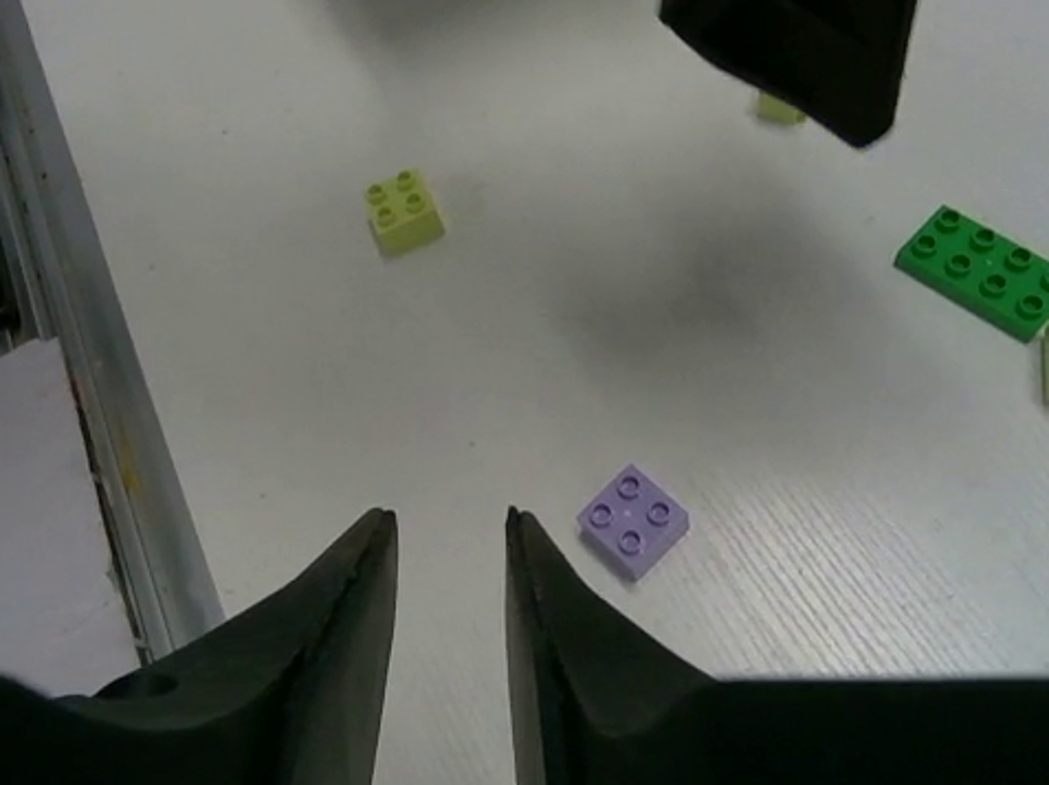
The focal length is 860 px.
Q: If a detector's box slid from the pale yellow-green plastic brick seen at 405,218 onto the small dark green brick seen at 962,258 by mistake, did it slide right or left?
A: Right.
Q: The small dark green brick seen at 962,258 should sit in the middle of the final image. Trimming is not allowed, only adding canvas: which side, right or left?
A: Right.
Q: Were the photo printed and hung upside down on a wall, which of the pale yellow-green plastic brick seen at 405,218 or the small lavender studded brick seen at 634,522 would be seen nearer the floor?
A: The pale yellow-green plastic brick.
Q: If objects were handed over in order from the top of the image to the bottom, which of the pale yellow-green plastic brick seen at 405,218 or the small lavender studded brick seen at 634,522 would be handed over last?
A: The small lavender studded brick.
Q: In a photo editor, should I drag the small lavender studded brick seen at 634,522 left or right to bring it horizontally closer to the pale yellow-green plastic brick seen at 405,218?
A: Left.
